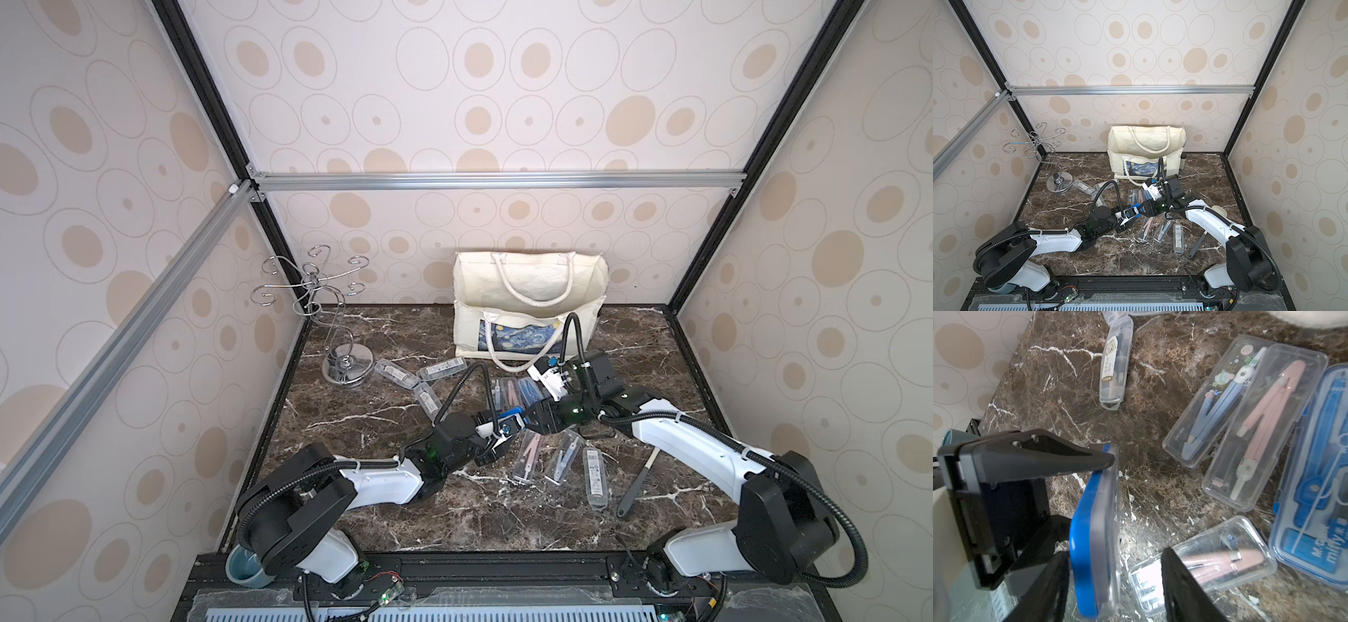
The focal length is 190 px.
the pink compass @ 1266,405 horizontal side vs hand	right
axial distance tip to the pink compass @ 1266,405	111 millimetres
